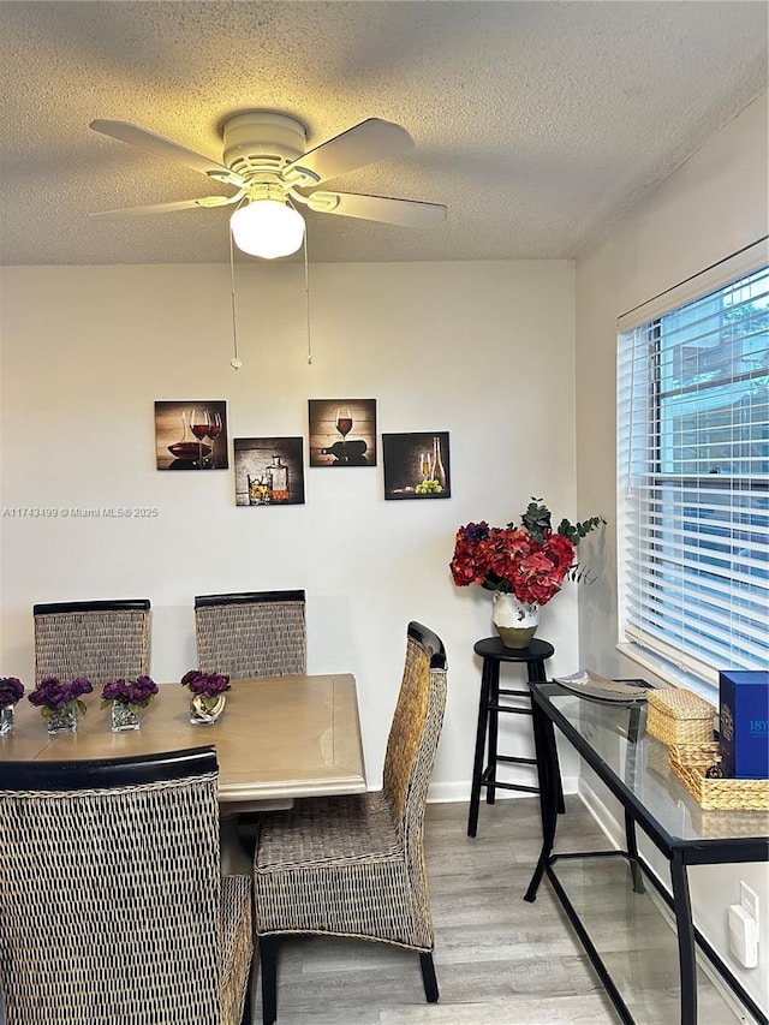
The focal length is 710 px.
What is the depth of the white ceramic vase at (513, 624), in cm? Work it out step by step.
Edges: (511, 594), (511, 648)
Actual span ≈ 23.1 cm
Apparent span = 648 − 594 = 54 px
Distance from the camera = focal length × actual span ÷ apparent span = 710 × 23.1 ÷ 54 = 303.7 cm
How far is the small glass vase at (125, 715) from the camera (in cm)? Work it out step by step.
Edges: (110, 717), (140, 717)
Actual span ≈ 9.5 cm
Apparent span = 140 − 110 = 30 px
Distance from the camera = focal length × actual span ÷ apparent span = 710 × 9.5 ÷ 30 = 224.8 cm
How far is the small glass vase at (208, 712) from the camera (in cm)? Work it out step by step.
Edges: (190, 709), (224, 709)
Actual span ≈ 11.2 cm
Apparent span = 224 − 190 = 34 px
Distance from the camera = focal length × actual span ÷ apparent span = 710 × 11.2 ÷ 34 = 233.9 cm
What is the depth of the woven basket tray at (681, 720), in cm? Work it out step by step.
Edges: (646, 717), (716, 717)
Actual span ≈ 17.4 cm
Apparent span = 716 − 646 = 70 px
Distance from the camera = focal length × actual span ÷ apparent span = 710 × 17.4 ÷ 70 = 176.5 cm
